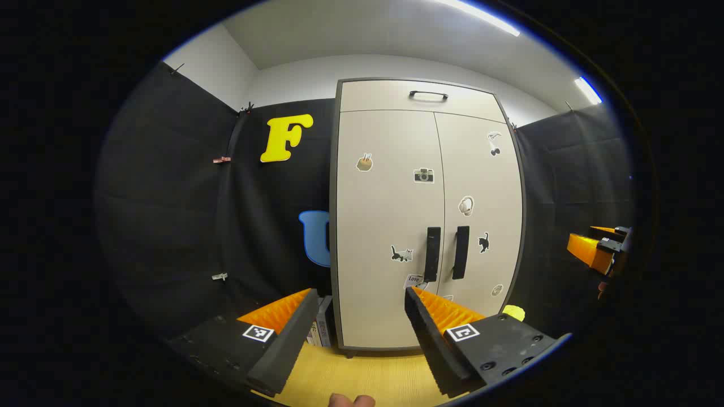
What's the z-distance of point (378, 339) from the camera in inches?
The camera depth at point (378, 339) is 16.7 inches.
What's the z-distance of point (386, 285) from the camera in inches?
The camera depth at point (386, 285) is 16.4 inches.
What's the z-distance of point (481, 183) from the camera in inches?
The camera depth at point (481, 183) is 15.4 inches.
What's the z-distance of point (429, 231) from the camera in inches?
The camera depth at point (429, 231) is 14.6 inches.
What's the z-distance of point (331, 272) from the camera in inches?
The camera depth at point (331, 272) is 16.6 inches.
What's the z-distance of point (283, 109) from the camera in inches?
The camera depth at point (283, 109) is 32.4 inches.
Checking: how far is point (381, 335) from my camera right now in inches?
From where the picture was taken, point (381, 335) is about 16.7 inches away.
